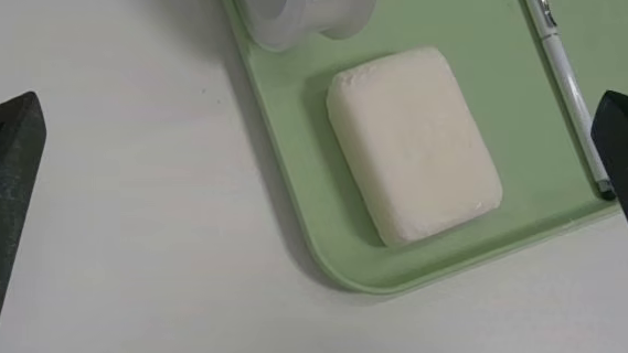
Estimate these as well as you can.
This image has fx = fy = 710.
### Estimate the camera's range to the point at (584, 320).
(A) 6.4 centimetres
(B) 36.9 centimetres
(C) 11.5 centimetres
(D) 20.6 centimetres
(B)

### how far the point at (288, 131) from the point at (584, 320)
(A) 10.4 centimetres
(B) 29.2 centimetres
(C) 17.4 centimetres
(C)

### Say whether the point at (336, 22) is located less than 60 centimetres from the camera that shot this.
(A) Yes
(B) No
(A)

